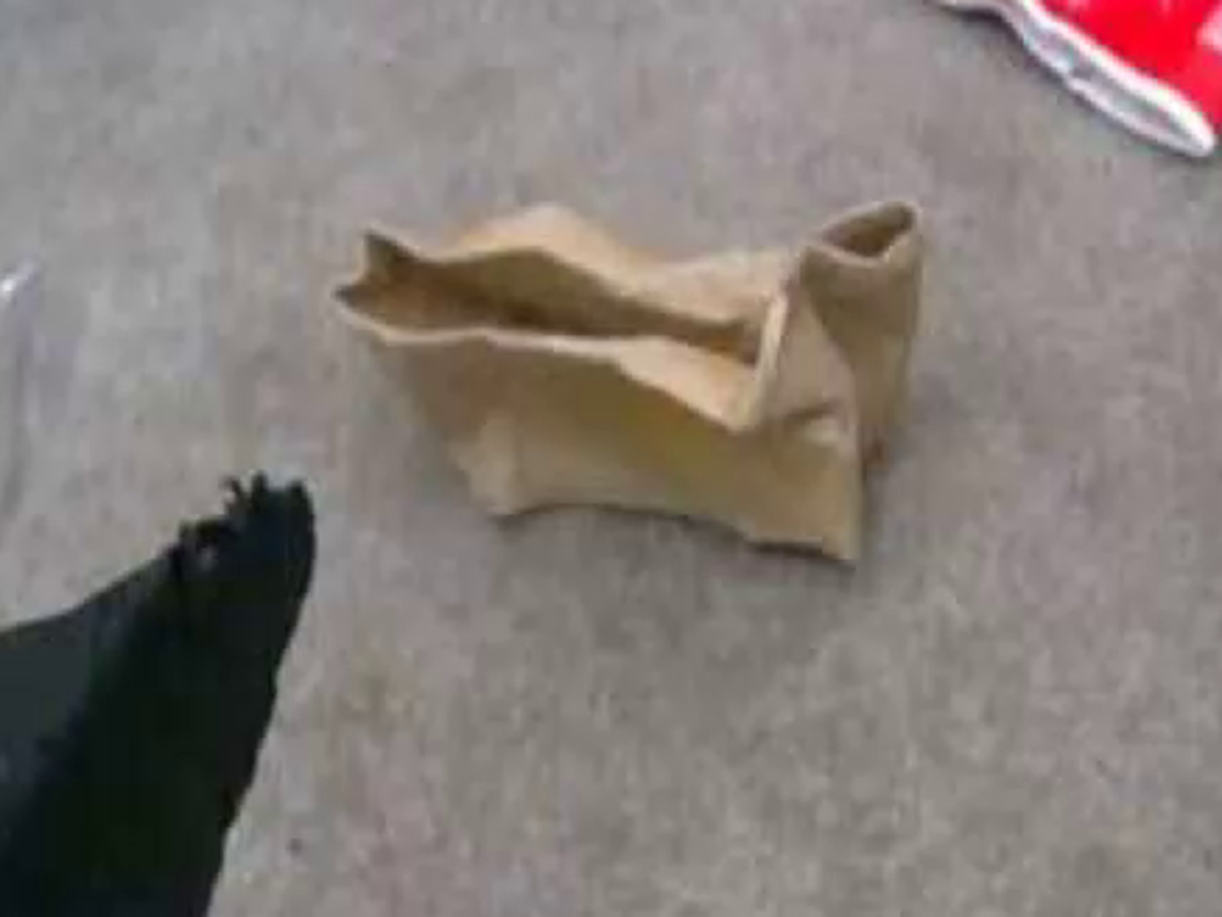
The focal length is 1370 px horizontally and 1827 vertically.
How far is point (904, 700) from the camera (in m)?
0.396
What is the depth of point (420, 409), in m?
0.449
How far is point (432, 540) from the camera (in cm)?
46.1
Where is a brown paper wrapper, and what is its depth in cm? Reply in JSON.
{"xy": [647, 370], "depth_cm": 38.4}
